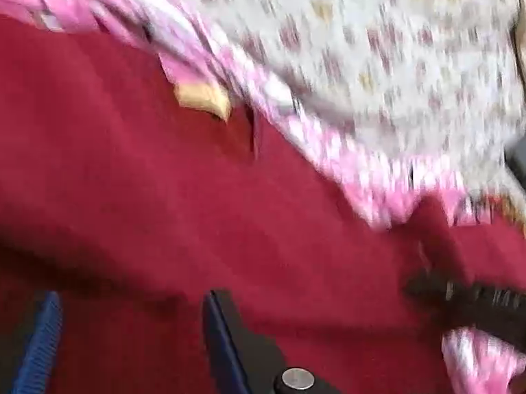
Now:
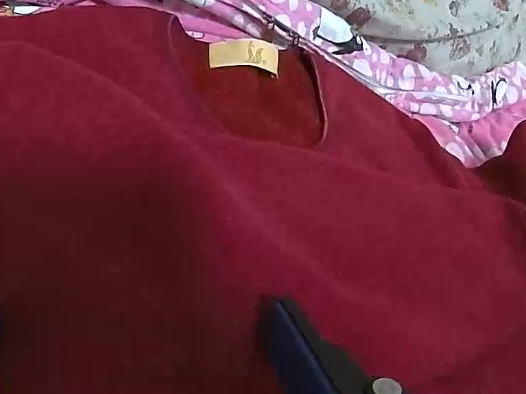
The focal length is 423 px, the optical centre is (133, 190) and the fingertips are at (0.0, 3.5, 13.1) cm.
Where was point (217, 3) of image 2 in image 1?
[191, 55]
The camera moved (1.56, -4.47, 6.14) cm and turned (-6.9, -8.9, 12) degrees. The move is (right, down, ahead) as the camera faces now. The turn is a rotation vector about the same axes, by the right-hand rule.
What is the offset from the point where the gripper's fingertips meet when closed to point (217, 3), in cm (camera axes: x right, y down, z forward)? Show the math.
Same point in image 1: (191, 55)
Lens distortion: too large to triangulate
Depth ≈ 23.1 cm
Right of the camera ≈ 5.0 cm
Down from the camera ≈ -11.1 cm
Offset = (right, down, depth) - fingertips = (5.0, -11.1, 23.1) - (0.0, 3.5, 13.1) = (5.0, -14.6, 10.0) cm
Between the fingers? no
